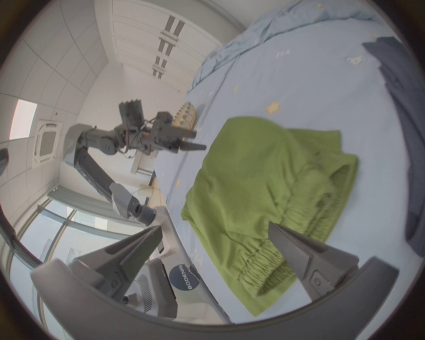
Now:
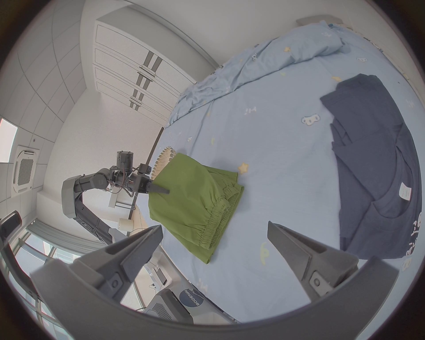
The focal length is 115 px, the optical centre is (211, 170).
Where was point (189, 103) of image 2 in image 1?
[213, 61]
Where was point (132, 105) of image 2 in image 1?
[155, 72]
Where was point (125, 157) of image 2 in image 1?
moved
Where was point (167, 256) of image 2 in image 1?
[171, 221]
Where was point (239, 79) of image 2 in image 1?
[269, 30]
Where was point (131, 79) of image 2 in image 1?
[152, 46]
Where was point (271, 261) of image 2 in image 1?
hidden
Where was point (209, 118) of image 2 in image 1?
[234, 70]
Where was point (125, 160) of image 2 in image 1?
moved
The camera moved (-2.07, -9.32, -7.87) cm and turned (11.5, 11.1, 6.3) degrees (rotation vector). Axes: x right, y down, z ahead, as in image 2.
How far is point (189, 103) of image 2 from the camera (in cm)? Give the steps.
Match in image 1: (213, 61)
Lens distortion: too large to triangulate
Estimated depth ≈ 84.6 cm
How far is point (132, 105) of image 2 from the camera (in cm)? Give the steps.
Match in image 1: (155, 72)
Lens distortion: too large to triangulate
Estimated depth ≈ 173.6 cm
